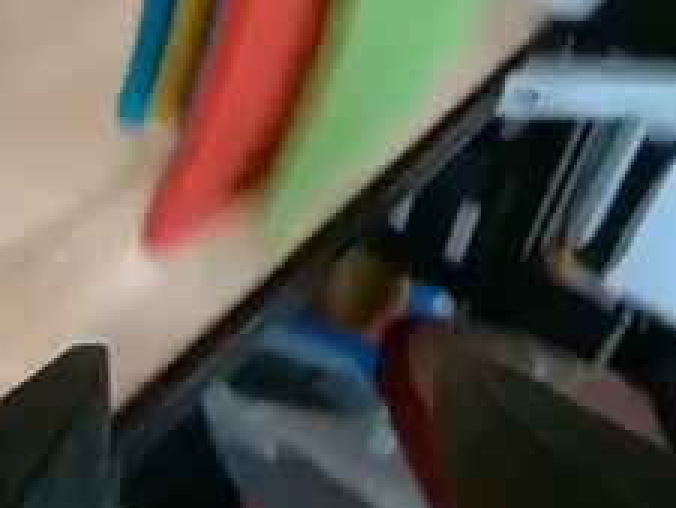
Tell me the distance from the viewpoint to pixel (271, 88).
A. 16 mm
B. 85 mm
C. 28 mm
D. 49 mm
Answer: B.
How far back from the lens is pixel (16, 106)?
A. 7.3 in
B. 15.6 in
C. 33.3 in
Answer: A.
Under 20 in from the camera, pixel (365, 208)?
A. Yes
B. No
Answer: A.
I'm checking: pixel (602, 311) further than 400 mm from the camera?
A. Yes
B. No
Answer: A.
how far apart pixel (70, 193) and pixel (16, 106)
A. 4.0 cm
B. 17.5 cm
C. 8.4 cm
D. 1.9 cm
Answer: A.
